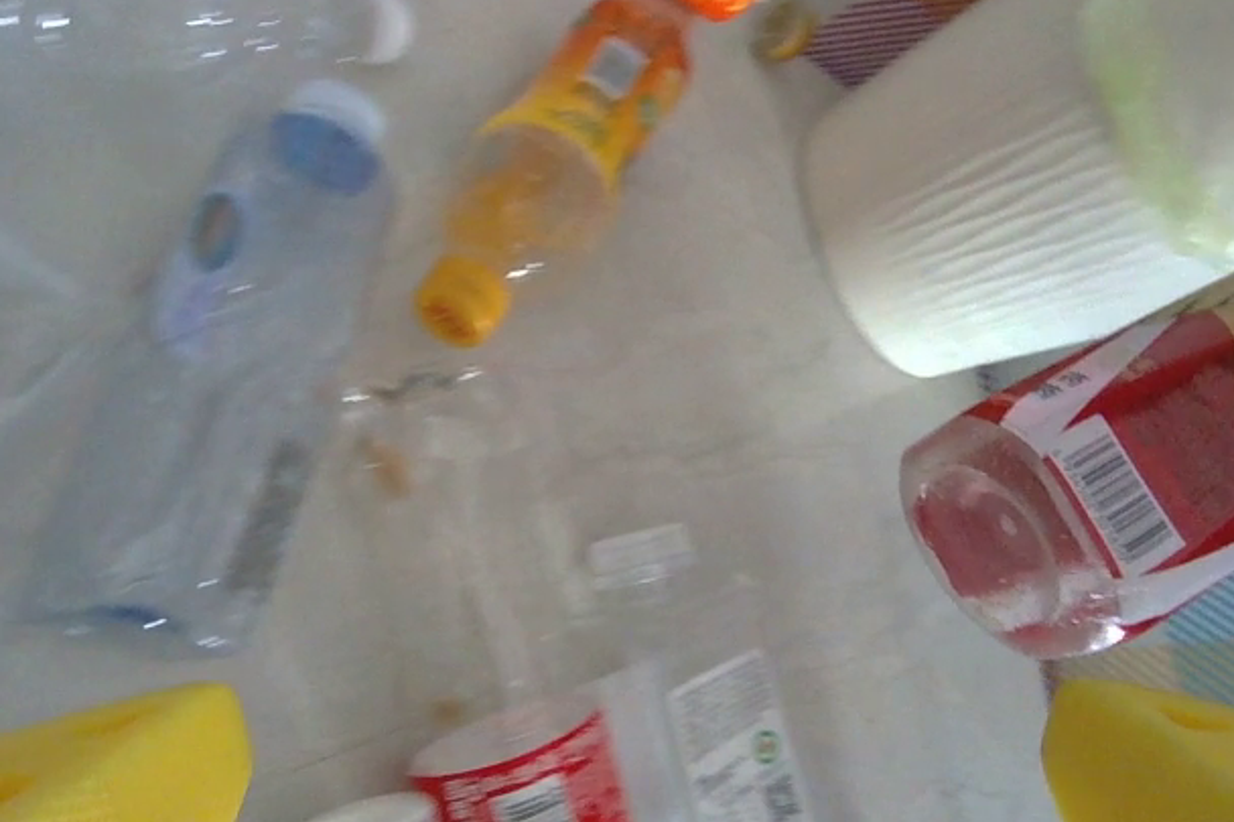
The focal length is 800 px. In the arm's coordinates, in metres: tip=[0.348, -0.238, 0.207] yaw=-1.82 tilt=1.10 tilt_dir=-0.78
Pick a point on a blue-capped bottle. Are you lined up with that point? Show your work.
Blue-capped bottle: at (169, 522)
Going straight down, the gripper lands at: (156, 753)
Gap right in the picture ~ -0.022 m
Gap up in the picture ~ 0.049 m
Picture right, in the arm's axes = (cos(yaw), sin(yaw)) = (cos(-1.82), sin(-1.82)) = (-0.247, -0.969)
Picture up, in the arm's axes = (-sin(yaw), cos(yaw)) = (0.969, -0.247)
Move = gap right * picture right + gap up * picture up = -0.022 * (-0.247, -0.969) + 0.049 * (0.969, -0.247) = (0.053, 0.009) m
Goal = tip + move = (0.348, -0.238) + (0.053, 0.009) = (0.401, -0.229) m
Length of the move = sqrt(0.053**2 + 0.009**2) = 0.054 m
Lined up (within 0.02 m)? 0.054 >= 0.02, so no
